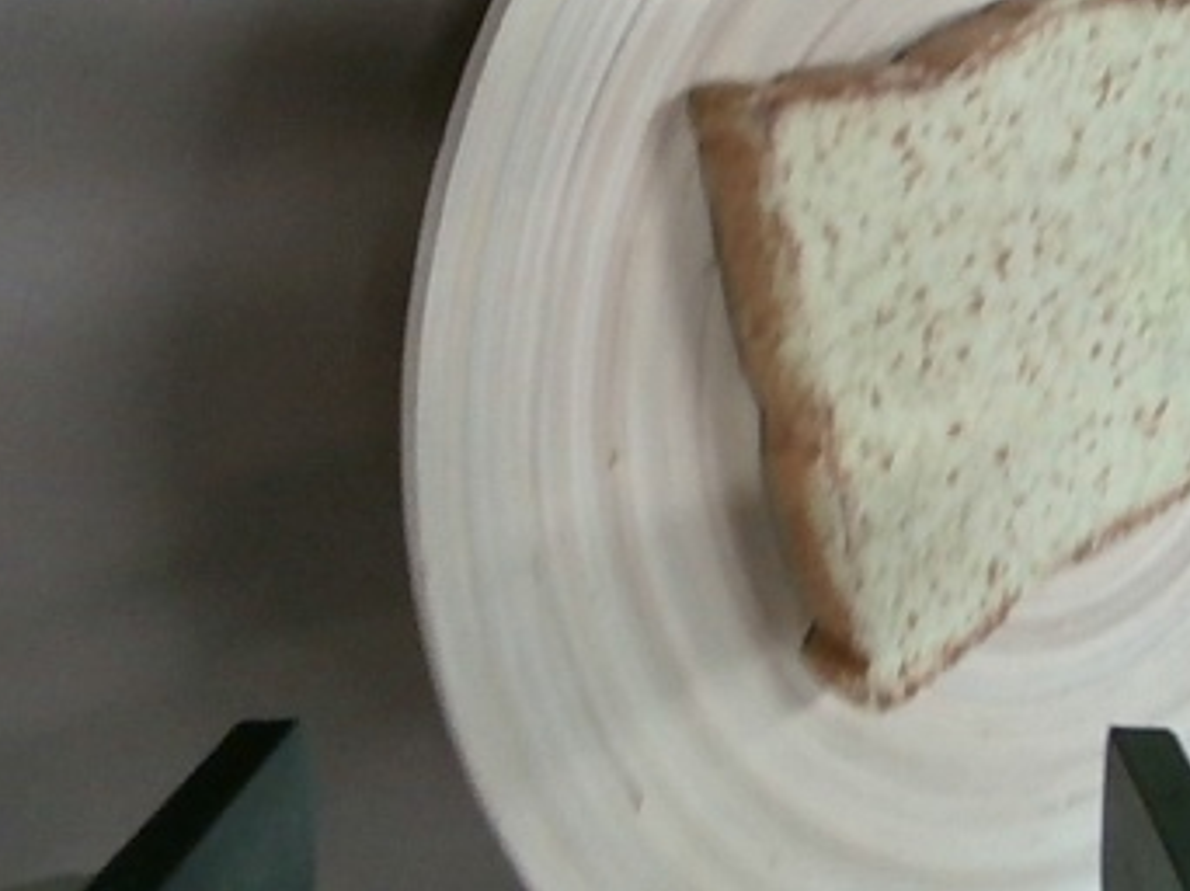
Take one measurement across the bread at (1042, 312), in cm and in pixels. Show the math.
Physical size ≈ 11.0 cm
Edges: (966, 20), (1103, 545)
Apparent size = √((1103 − 966)² + (545 − 20)²) = 543 px
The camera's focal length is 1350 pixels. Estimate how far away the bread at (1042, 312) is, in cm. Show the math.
Depth = focal length × physical size ÷ apparent size = 1350 × 11.0 ÷ 543 = 27.3 cm
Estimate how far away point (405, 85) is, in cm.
22.3
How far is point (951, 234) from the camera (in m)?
0.242
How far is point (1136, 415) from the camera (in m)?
0.277
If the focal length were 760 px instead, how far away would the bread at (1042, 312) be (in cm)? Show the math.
Depth = focal length × physical size ÷ apparent size = 760 × 11.0 ÷ 543 = 15.4 cm
